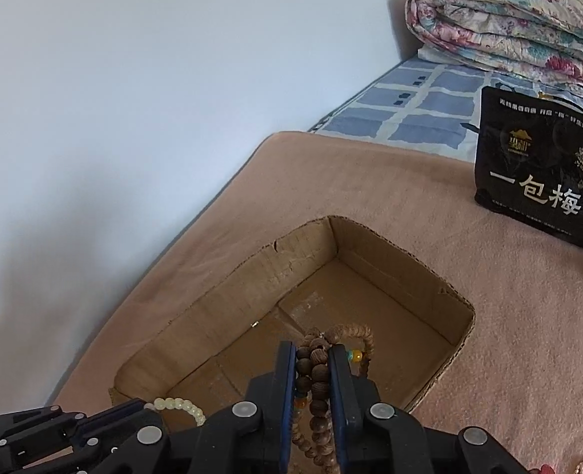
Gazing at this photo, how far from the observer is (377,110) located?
23.57 inches

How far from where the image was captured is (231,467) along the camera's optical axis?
0.053 m

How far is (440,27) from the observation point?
0.674 m

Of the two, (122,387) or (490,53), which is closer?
(122,387)

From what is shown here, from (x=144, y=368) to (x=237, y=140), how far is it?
370 millimetres

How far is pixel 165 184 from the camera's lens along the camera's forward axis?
0.403 m

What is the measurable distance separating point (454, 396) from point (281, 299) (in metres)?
0.184

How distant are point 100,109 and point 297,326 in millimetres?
338

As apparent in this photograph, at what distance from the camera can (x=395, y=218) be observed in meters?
0.342

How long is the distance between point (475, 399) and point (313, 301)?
172 millimetres

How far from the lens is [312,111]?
60.4cm

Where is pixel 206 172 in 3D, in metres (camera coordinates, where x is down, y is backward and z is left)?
(-0.100, -0.453, 0.130)

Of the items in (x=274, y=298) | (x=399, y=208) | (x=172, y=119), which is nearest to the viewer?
(x=274, y=298)

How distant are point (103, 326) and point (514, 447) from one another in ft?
1.621

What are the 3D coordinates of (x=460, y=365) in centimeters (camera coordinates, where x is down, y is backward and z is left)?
(10.3, -21.0, -14.0)

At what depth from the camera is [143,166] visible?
0.369 metres

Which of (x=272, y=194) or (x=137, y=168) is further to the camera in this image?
(x=272, y=194)

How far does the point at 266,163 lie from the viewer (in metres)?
0.482

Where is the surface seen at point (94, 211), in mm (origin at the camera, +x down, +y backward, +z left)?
(-38, -329, 248)

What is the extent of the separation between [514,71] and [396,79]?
38.5 centimetres

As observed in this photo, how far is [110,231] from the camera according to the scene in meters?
0.354

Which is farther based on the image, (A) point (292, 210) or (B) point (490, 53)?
(B) point (490, 53)

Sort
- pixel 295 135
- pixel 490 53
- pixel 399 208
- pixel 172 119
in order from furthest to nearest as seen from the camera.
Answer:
pixel 490 53 > pixel 295 135 > pixel 172 119 > pixel 399 208
